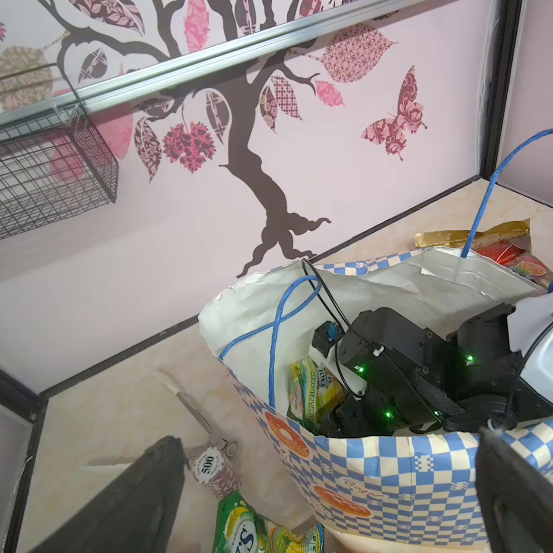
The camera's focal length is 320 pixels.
<question>left shift needed to align gripper with the cream checkered paper bag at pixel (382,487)? Answer yes or no.</question>
<answer>no</answer>
<question>40 millimetres forward along the gripper axis — would that still leave it short of the cream checkered paper bag? Answer yes or no.</question>
<answer>yes</answer>
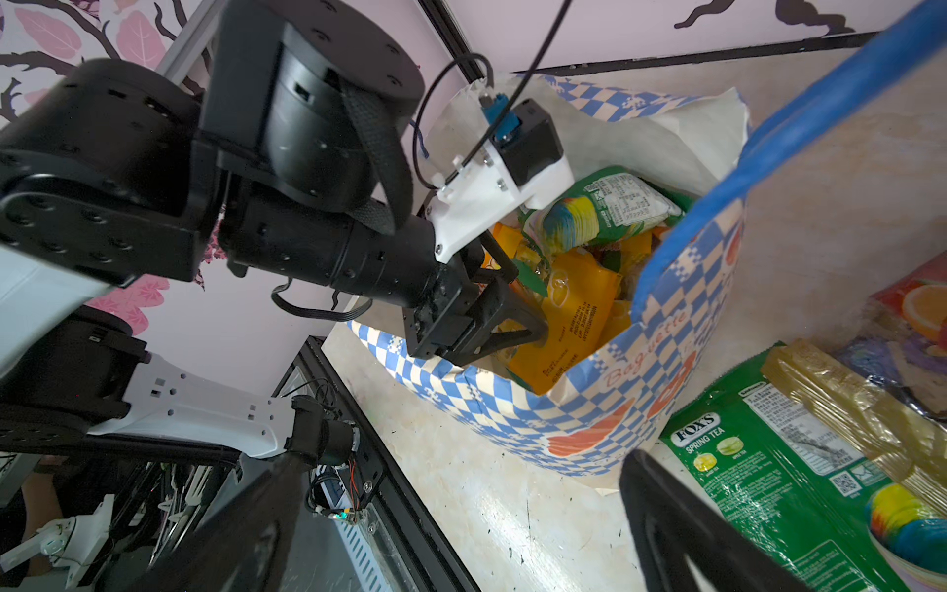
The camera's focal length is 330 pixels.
<question>left shift needed to align gripper with the green packet at pixel (790,484)? Answer yes or no.</question>
<answer>no</answer>
<question>50 millimetres forward along the gripper axis — would that still leave it short of the green packet at pixel (790,484)? Answer yes or no.</question>
<answer>yes</answer>
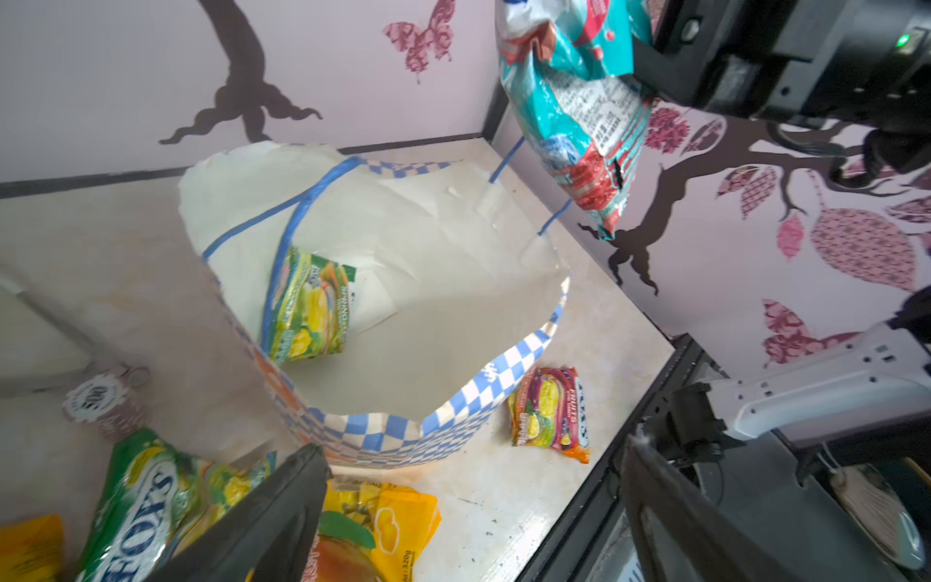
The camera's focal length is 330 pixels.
<question>left shift needed to align gripper with the cream checkered paper bag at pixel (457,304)? Answer yes or no.</question>
<answer>yes</answer>
<question>430 millimetres forward along the gripper axis — would that still leave it short of the cream checkered paper bag? Answer yes or no.</question>
<answer>no</answer>
